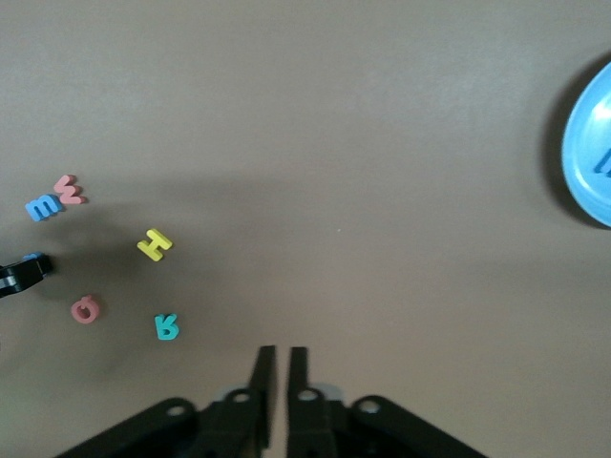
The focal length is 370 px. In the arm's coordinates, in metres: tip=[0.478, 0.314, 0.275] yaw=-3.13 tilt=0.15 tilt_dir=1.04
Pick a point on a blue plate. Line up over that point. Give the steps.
Blue plate: pixel (586, 142)
Where the gripper would land: (314, 223)
Offset right in the picture ≈ 0.288 m
Offset up in the picture ≈ 0.090 m
Picture right, in the arm's axes = (cos(yaw), sin(yaw)) = (cos(-3.13), sin(-3.13)) = (-1.000, -0.012)
Picture up, in the arm's axes = (-sin(yaw), cos(yaw)) = (0.012, -1.000)
Move = offset right * picture right + offset up * picture up = 0.288 * (-1.000, -0.012) + 0.090 * (0.012, -1.000) = (-0.287, -0.093) m
New position = tip + move = (0.478, 0.314) + (-0.287, -0.093) = (0.191, 0.221) m
Distance to move = sqrt((-0.287)^2 + (-0.093)^2) = 0.302 m
Already lined up (within 0.02 m)? 0.302 >= 0.02, so no
